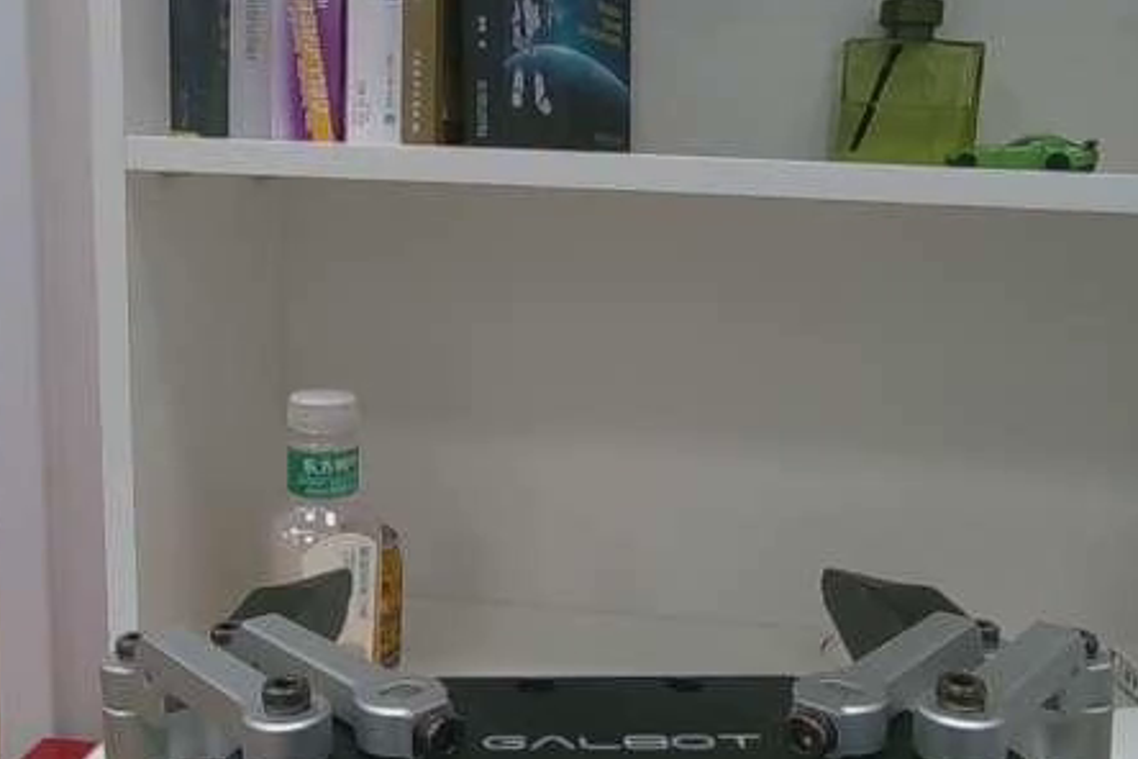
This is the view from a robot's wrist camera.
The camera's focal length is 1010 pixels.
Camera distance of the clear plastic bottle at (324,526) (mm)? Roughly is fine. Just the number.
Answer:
574
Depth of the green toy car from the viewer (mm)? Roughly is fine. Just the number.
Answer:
547
